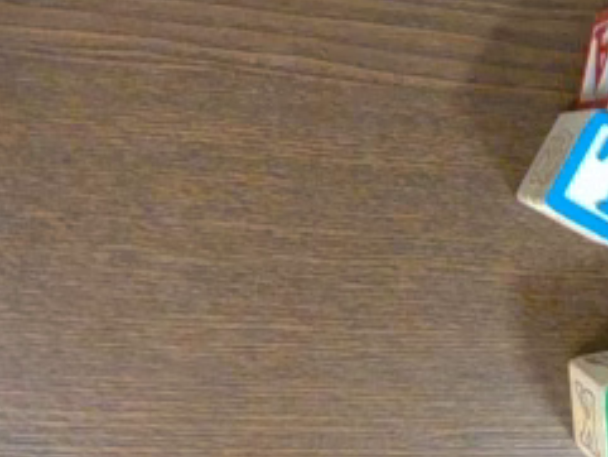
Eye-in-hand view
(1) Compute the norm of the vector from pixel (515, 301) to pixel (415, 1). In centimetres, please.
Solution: Just about 9.6 centimetres.
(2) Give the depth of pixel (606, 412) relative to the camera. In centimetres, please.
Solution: That's 22.2 centimetres.
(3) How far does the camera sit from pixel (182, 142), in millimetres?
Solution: It's 246 millimetres away.
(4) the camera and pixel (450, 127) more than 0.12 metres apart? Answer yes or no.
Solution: Yes
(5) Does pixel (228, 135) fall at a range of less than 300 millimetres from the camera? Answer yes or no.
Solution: Yes
